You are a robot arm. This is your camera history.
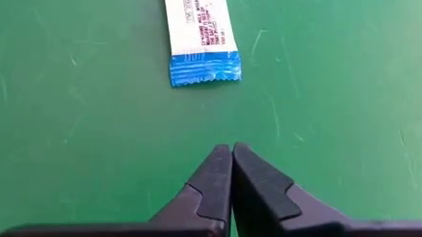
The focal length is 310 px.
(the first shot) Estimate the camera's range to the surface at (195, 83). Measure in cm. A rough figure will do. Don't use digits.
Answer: Fourteen centimetres.
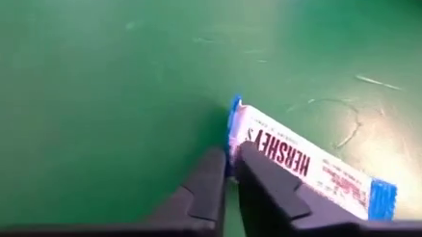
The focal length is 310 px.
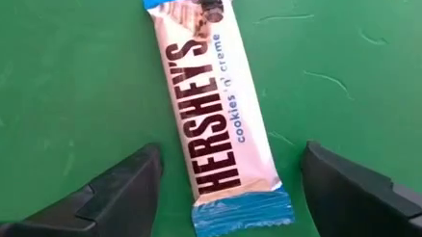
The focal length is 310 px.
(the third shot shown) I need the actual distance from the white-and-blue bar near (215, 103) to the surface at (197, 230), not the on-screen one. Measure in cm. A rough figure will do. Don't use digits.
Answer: Four centimetres.
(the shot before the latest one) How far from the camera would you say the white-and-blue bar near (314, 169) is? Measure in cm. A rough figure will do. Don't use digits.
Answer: Twelve centimetres.
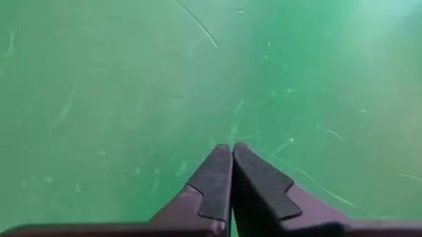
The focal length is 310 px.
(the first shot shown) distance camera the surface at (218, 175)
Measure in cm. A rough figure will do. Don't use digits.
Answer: Eight centimetres.
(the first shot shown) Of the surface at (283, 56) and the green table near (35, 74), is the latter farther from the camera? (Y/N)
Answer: N.
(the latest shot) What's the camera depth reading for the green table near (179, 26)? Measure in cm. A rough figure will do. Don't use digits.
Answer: Sixteen centimetres.
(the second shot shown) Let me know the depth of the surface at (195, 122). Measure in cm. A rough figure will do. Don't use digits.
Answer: Twelve centimetres.
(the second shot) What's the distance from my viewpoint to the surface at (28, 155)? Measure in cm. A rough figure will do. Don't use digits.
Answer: Nine centimetres.
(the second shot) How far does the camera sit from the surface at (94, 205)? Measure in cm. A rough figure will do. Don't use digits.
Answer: Ten centimetres.
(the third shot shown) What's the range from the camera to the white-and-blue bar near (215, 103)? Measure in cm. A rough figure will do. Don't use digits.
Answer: Ten centimetres.
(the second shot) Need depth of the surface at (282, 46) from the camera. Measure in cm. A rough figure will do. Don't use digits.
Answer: Fifteen centimetres.
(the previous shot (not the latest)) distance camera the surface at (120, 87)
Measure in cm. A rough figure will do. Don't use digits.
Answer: Ten centimetres.
